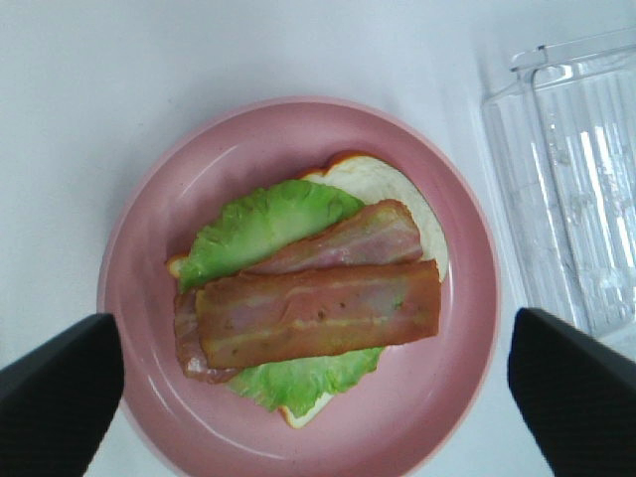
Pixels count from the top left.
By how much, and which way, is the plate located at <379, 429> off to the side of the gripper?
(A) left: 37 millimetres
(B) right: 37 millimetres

B

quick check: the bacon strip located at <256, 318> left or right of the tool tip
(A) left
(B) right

A

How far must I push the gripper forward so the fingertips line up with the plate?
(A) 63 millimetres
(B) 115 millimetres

B

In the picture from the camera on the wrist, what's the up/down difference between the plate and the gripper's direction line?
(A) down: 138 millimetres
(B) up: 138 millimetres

A

